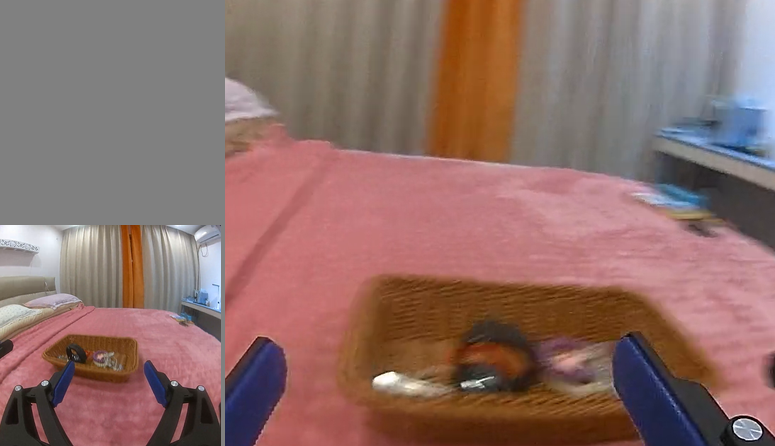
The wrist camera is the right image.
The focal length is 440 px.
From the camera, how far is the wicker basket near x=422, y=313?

16.0 inches

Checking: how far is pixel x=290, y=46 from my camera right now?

69.0 inches

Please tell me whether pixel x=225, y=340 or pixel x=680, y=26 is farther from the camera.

Pixel x=680, y=26

